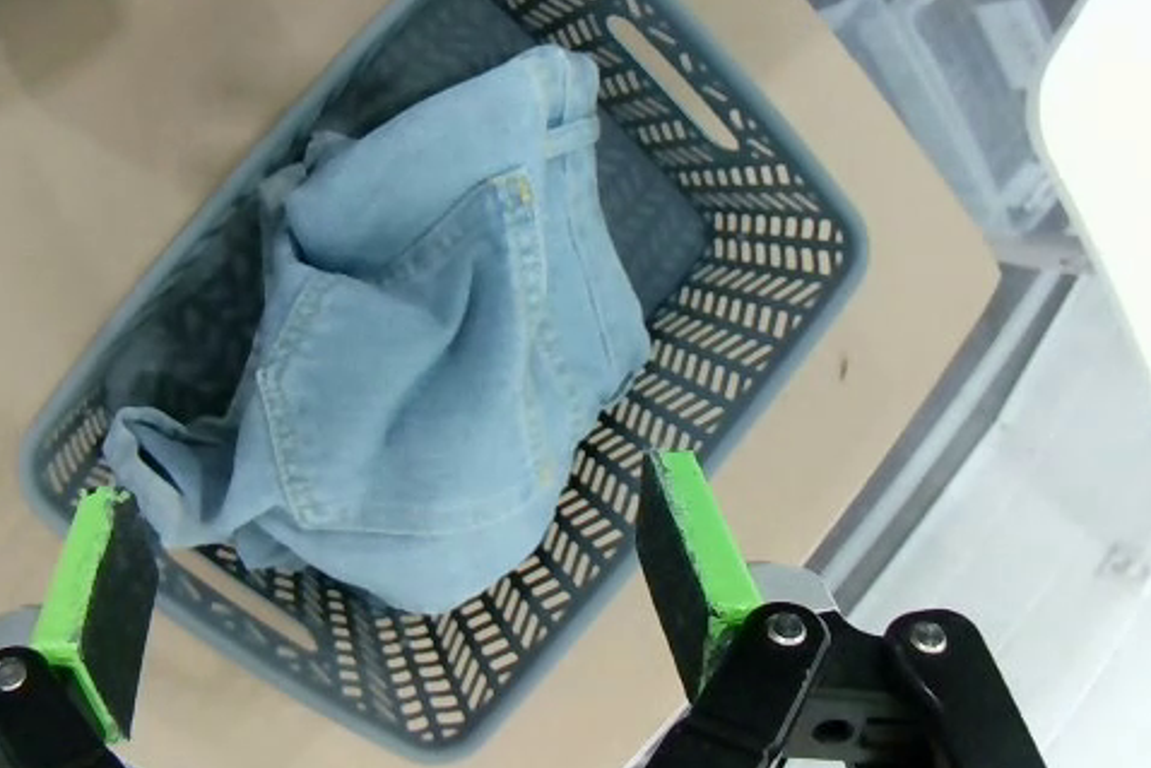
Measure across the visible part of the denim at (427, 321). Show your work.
Physical size ≈ 26.0 cm
Edge pixels: (271, 568), (590, 63)
Size in the image = √((590 - 271)² + (568 - 63)²) = 597 px
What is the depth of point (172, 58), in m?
0.38
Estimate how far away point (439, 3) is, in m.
0.41
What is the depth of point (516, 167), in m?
0.31
